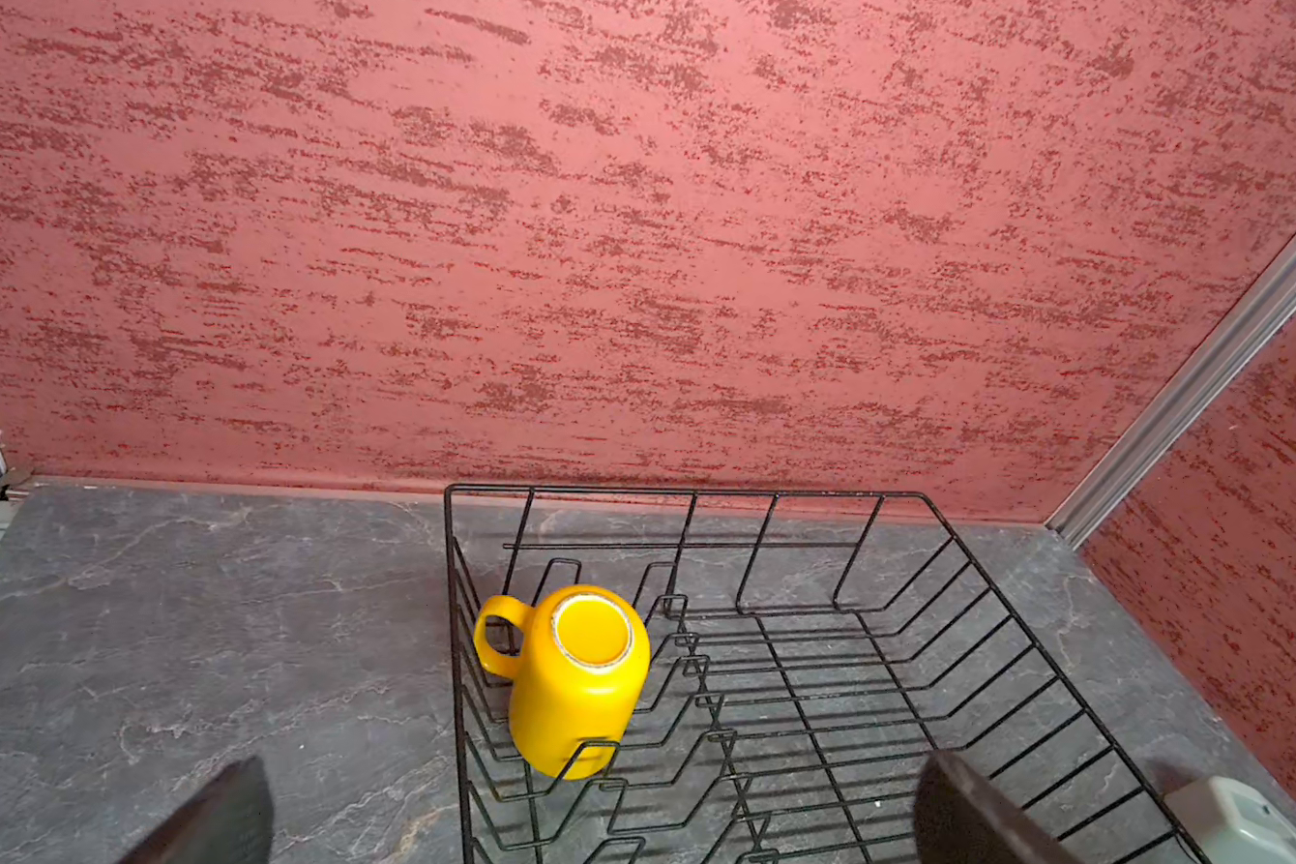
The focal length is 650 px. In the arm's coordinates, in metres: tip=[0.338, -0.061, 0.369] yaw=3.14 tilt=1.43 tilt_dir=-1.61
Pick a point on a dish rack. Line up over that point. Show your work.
Dish rack: pixel (588, 861)
Going straight down, the gripper lands: below the image
Gap right in the image ≈ 0.077 m
Gap up in the image ≈ 0.127 m
Image right, in the arm's axes = (cos(yaw), sin(yaw)) = (cos(3.14), sin(3.14)) = (-1.000, 0.002)
Image up, in the arm's axes = (-sin(yaw), cos(yaw)) = (-0.002, -1.000)
Move = gap right × image right + gap up × image up = 0.077 × (-1.000, 0.002) + 0.127 × (-0.002, -1.000) = (-0.077, -0.127) m
Target = tip + move = (0.338, -0.061) + (-0.077, -0.127) = (0.261, -0.188) m
Length of the move = √((-0.077)² + (-0.127)²) = 0.149 m
Lined up before moving (within 0.02 m)? 0.149 ≥ 0.02, so no
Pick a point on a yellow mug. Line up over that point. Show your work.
Yellow mug: pixel (574, 671)
Going straight down, the gripper lands: below the image
Gap right in the image ≈ 0.047 m
Gap up in the image ≈ 0.182 m
Image right, in the arm's axes = (cos(yaw), sin(yaw)) = (cos(3.14), sin(3.14)) = (-1.000, 0.002)
Image up, in the arm's axes = (-sin(yaw), cos(yaw)) = (-0.002, -1.000)
Move = gap right × image right + gap up × image up = 0.047 × (-1.000, 0.002) + 0.182 × (-0.002, -1.000) = (-0.047, -0.182) m
Target = tip + move = (0.338, -0.061) + (-0.047, -0.182) = (0.291, -0.243) m
Length of the move = √((-0.047)² + (-0.182)²) = 0.188 m
Lined up before moving (within 0.02 m)? 0.188 ≥ 0.02, so no
